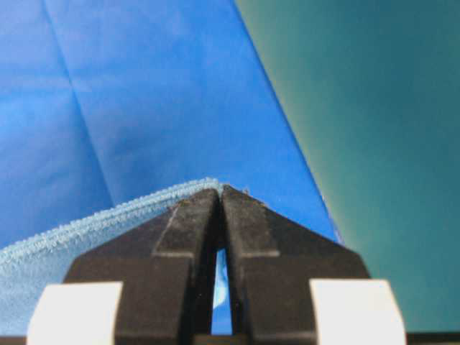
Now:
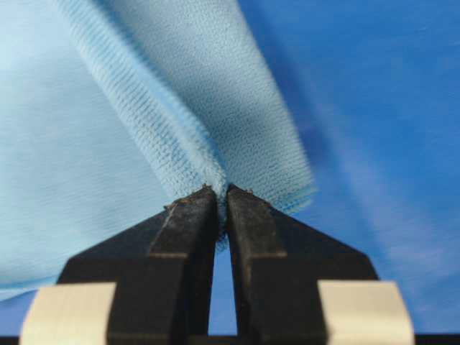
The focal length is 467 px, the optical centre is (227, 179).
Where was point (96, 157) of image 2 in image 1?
out of view
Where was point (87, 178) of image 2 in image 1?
out of view
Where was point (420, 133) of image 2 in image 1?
out of view
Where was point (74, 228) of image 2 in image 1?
out of view
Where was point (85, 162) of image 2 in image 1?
out of view
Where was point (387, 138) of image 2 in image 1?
out of view
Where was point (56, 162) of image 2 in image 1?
out of view
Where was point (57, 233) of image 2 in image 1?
out of view
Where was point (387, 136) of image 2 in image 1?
out of view
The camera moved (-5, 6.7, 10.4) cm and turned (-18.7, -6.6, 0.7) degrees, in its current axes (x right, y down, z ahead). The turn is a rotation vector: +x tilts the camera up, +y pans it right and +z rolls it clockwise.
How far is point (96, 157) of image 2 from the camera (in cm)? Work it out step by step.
Match in image 1: out of view, so can't triangulate
Estimated depth ≈ 19.6 cm
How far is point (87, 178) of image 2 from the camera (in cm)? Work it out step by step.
Match in image 1: out of view, so can't triangulate
Estimated depth ≈ 19.6 cm
